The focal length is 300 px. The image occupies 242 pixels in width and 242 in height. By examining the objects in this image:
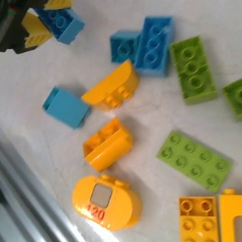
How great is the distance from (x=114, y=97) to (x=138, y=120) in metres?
0.037

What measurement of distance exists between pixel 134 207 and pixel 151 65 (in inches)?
5.57

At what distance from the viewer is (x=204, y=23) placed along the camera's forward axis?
0.320m

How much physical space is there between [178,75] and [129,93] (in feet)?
0.185

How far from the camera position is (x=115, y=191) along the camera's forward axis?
0.907ft

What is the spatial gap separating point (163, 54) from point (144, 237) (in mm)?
180

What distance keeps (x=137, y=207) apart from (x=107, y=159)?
5.3cm

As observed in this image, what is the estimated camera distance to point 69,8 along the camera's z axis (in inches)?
12.28

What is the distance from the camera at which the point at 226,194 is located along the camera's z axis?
0.247m

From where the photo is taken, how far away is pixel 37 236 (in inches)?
12.90

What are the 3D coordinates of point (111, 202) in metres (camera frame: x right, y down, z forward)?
(-0.009, 0.074, 0.275)

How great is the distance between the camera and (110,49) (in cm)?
35.3

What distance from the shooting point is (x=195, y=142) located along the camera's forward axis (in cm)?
29.3

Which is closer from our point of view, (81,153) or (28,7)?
(28,7)

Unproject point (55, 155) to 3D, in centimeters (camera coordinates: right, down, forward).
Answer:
(-7.6, 4.0, 34.3)

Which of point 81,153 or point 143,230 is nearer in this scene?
point 143,230

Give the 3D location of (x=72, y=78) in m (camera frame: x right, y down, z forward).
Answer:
(-0.059, -0.052, 0.361)

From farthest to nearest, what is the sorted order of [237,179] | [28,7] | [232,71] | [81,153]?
[81,153] > [232,71] > [237,179] > [28,7]

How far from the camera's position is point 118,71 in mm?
305

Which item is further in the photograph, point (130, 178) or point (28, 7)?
point (130, 178)

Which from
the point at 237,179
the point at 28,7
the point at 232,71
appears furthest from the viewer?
the point at 232,71

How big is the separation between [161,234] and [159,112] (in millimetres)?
118

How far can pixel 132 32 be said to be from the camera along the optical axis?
1.066 ft
